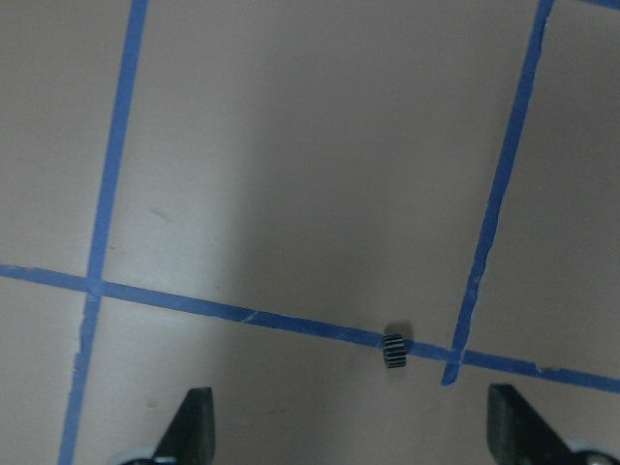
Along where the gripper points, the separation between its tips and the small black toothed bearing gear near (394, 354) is 13.3 cm.
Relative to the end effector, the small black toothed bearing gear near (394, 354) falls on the right.
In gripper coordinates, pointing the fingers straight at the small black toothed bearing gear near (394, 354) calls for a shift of 4.1 cm to the right and 3.7 cm down.
